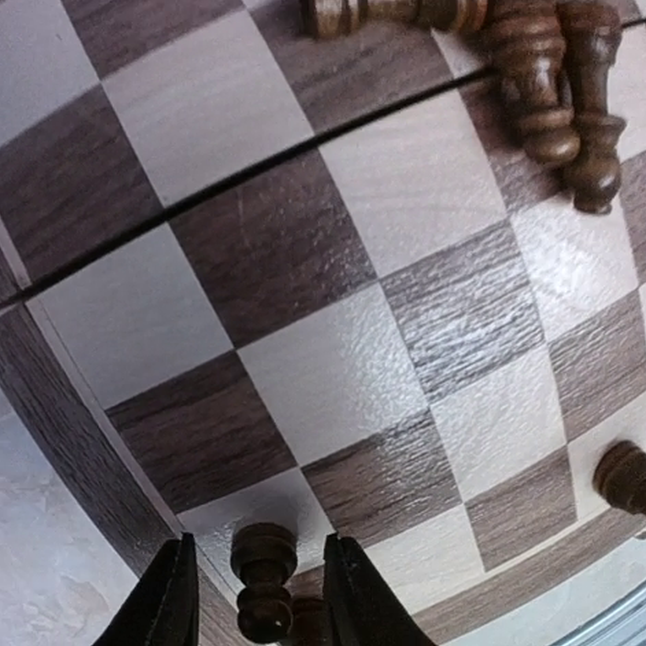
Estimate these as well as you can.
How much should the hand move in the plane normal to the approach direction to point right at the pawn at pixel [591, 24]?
It's 62 mm to the right and 109 mm up in the gripper's frame.
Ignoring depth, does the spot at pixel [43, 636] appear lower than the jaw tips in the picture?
Yes.
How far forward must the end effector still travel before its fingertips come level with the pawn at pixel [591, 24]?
18 mm in the pointing direction.
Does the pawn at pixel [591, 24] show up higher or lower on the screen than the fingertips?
The pawn at pixel [591, 24] is higher in the photo.
